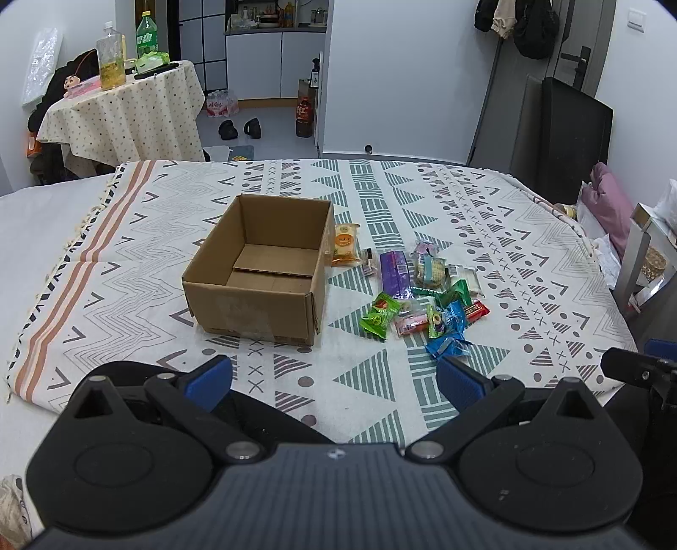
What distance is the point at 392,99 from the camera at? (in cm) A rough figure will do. 149cm
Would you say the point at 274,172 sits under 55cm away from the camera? No
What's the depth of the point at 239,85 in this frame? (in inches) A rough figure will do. 92in
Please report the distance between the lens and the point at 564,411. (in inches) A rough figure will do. 3in
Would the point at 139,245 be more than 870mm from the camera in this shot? No
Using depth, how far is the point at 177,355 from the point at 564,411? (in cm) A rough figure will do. 41cm
